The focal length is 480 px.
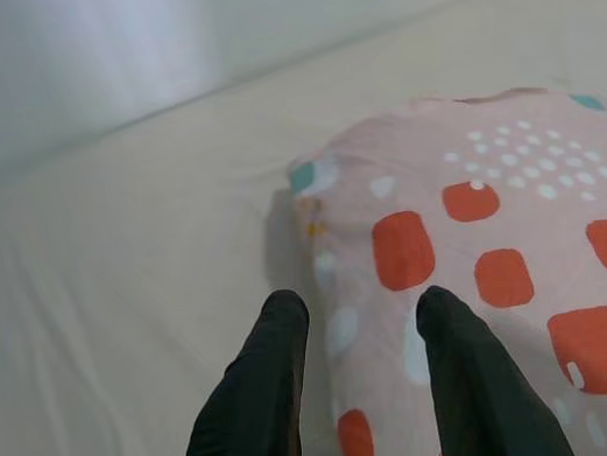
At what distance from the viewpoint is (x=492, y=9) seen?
2.783ft

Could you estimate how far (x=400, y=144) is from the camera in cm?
43.1

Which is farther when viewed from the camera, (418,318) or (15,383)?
(15,383)

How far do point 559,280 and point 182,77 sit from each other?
674 mm

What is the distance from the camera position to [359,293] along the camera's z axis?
1.114ft

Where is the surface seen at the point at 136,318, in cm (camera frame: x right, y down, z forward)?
(-16.5, 9.1, 48.4)

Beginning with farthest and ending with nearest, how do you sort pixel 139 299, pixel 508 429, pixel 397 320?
1. pixel 139 299
2. pixel 397 320
3. pixel 508 429

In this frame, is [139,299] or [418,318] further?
[139,299]

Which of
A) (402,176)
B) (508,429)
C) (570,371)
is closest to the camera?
(508,429)

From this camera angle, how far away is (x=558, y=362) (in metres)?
0.256

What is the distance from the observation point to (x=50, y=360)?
464 millimetres

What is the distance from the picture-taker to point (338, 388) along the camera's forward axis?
0.300 metres

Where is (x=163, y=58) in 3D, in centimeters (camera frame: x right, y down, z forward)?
(-21.6, -26.1, 76.4)

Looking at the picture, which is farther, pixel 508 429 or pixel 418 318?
pixel 418 318

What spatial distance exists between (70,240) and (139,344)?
18.1 cm

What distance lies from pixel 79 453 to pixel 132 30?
57.0 centimetres

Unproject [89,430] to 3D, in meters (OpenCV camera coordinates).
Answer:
(-0.181, 0.172, 0.413)

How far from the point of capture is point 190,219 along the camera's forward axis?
1.859 feet

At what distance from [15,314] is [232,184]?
0.268 m

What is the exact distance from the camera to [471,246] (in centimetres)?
32.2

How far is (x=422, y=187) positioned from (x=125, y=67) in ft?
1.804

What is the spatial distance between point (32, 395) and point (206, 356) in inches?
6.23

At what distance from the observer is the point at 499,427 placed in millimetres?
64
